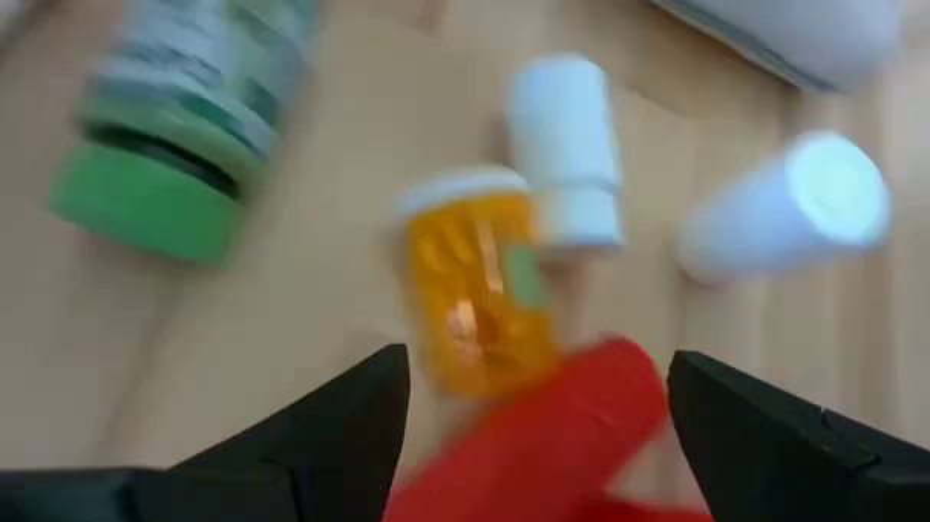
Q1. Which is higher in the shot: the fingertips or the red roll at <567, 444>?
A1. the fingertips

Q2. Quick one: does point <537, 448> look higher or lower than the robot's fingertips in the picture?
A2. lower

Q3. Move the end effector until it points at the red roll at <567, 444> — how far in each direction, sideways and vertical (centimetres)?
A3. right: 1.2 cm; down: 4.4 cm

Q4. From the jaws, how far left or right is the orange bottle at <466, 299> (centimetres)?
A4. left: 2.0 cm

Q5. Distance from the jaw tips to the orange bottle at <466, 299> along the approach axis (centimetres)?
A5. 5.8 cm

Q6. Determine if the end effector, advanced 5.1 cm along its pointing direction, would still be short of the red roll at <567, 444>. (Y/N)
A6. N

